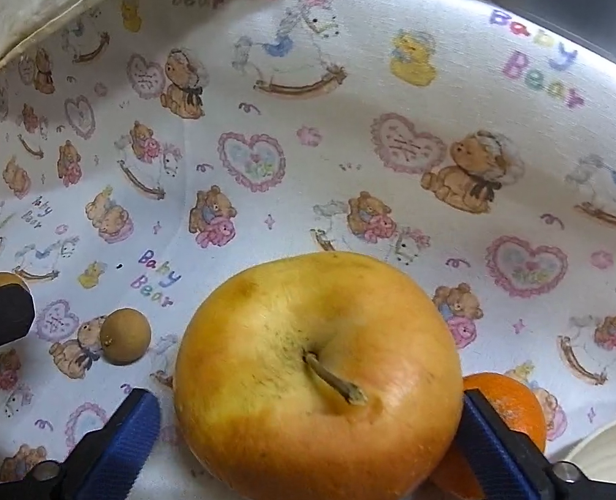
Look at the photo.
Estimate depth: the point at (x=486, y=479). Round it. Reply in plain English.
I'd say 8 centimeters.
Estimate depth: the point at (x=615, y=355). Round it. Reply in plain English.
I'd say 14 centimeters.
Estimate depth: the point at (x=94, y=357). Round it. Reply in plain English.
I'd say 16 centimeters.
